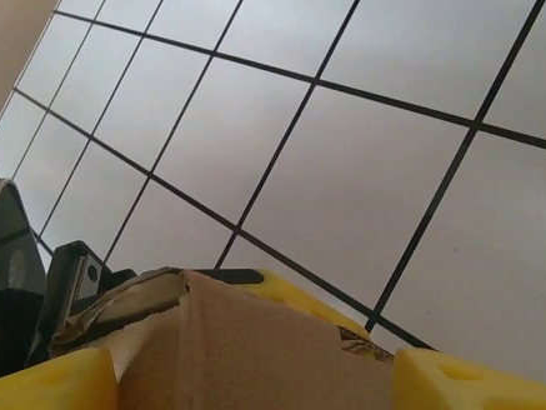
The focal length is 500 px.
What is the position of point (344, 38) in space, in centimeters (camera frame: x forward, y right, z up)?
(29.2, 4.2, 9.9)

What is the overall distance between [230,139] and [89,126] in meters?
0.174

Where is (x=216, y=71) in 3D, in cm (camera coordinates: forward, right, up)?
(34.9, -4.0, 9.5)

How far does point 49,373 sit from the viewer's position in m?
0.079

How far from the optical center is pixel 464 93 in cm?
24.1

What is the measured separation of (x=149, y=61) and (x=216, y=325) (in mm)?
348

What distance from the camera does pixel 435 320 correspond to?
21.8 cm

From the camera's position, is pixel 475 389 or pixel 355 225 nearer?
pixel 475 389

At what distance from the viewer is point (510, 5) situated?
0.240m

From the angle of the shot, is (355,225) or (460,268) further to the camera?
(355,225)

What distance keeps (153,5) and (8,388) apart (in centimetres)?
41.1

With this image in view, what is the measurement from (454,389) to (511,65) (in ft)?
0.653

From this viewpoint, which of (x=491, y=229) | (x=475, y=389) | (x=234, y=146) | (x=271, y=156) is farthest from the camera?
(x=234, y=146)

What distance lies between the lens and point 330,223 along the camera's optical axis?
26.1 centimetres

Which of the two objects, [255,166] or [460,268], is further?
[255,166]

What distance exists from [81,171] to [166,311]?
349 mm

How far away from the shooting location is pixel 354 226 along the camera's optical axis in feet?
0.830

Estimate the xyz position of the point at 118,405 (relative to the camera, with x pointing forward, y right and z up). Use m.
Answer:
(0.092, -0.029, -0.038)

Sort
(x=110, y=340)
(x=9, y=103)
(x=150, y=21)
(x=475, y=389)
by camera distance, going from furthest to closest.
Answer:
(x=9, y=103) > (x=150, y=21) > (x=110, y=340) > (x=475, y=389)

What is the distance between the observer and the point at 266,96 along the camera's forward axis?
12.37 inches

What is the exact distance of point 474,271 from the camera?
0.215 metres

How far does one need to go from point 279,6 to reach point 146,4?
0.529ft

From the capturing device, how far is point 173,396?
0.283ft
